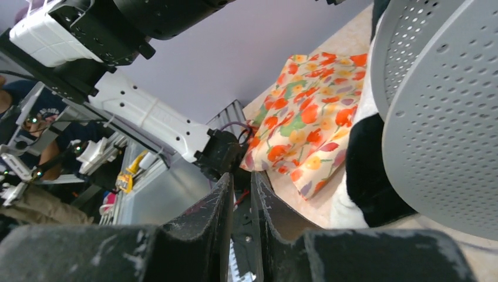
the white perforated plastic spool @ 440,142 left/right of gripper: right
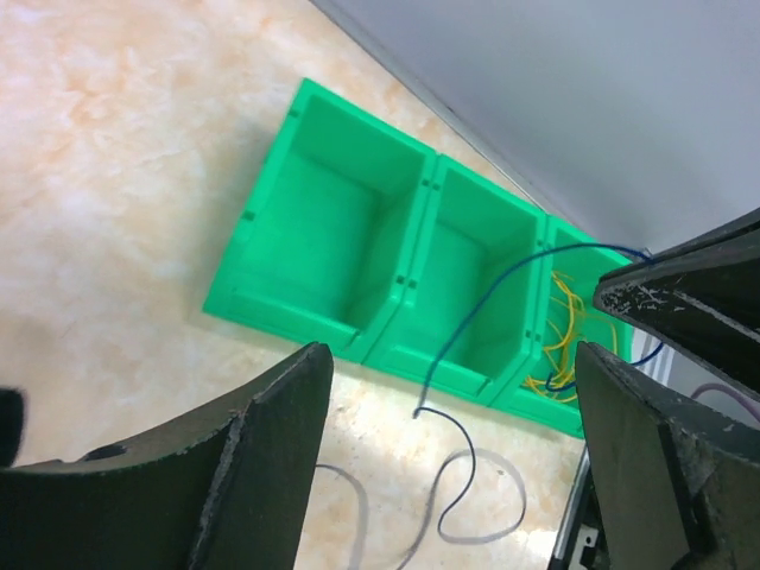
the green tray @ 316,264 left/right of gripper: left
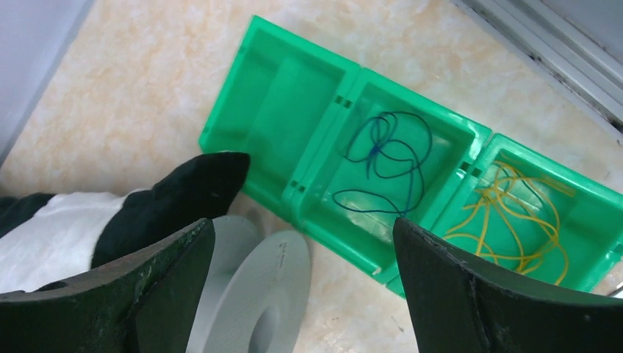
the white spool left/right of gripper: left
